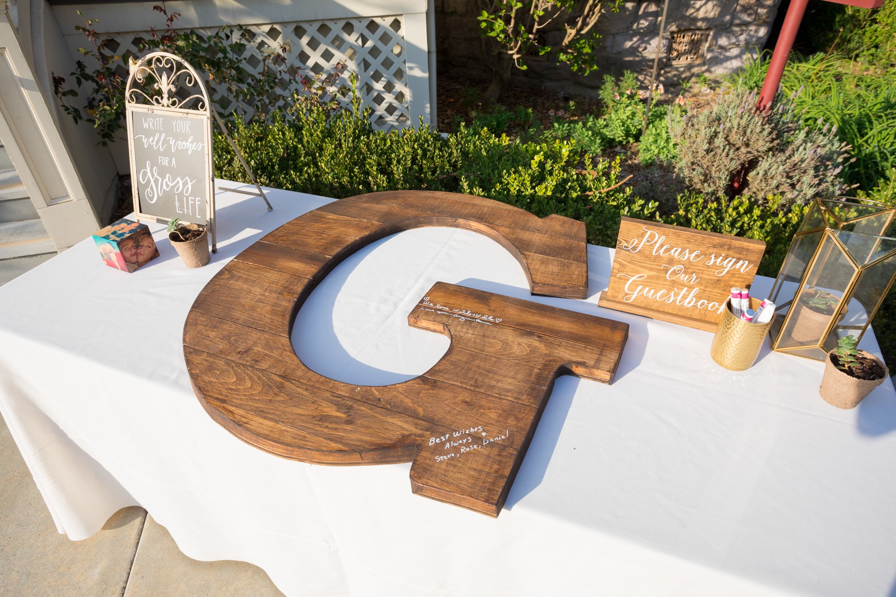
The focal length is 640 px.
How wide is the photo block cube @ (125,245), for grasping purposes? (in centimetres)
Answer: 9.0 centimetres
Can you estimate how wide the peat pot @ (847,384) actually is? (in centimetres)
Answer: 7.8 centimetres
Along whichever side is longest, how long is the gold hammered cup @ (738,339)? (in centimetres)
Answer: 10.2 centimetres
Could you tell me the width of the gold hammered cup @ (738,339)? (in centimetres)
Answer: 6.6 centimetres
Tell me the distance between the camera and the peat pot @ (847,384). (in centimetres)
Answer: 79.6 centimetres
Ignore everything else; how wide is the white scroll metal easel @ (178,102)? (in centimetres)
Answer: 17.5 centimetres
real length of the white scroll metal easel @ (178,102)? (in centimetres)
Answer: 40.4 centimetres
